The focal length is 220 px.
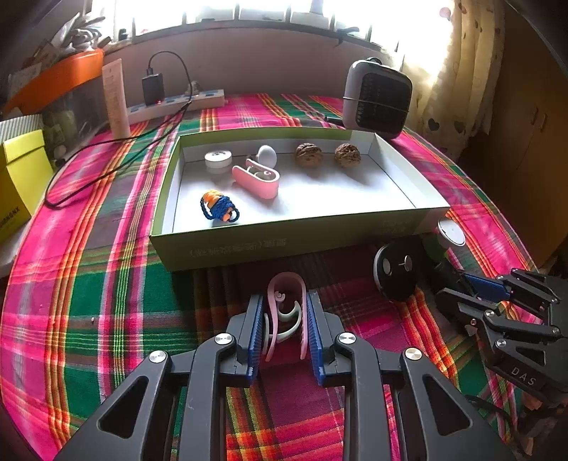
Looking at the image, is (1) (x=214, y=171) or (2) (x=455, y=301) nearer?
(2) (x=455, y=301)

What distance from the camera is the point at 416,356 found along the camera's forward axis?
6.1 cm

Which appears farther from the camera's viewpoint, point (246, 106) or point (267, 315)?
point (246, 106)

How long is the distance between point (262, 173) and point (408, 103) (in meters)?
0.295

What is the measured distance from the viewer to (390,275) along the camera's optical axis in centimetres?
12.7

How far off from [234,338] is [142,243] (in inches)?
4.70

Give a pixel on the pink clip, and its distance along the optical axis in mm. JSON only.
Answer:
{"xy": [287, 312], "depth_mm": 120}

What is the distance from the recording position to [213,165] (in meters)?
0.190

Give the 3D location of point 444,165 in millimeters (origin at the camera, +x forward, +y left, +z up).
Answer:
(318, -306, 145)

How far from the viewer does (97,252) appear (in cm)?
13.4

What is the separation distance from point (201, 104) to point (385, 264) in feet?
1.383

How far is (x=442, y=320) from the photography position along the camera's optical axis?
0.415 ft

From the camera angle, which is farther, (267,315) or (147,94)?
(147,94)

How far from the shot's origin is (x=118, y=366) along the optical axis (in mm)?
88

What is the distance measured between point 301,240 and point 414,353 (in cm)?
9.5

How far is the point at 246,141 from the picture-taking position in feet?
0.715

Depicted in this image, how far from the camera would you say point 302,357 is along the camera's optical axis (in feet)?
0.344

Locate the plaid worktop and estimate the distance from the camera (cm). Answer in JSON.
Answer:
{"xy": [107, 284], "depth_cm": 12.0}

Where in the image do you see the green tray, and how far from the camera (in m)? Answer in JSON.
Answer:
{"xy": [227, 248], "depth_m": 0.127}

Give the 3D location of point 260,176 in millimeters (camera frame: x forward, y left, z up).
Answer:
(191, 21, 59)
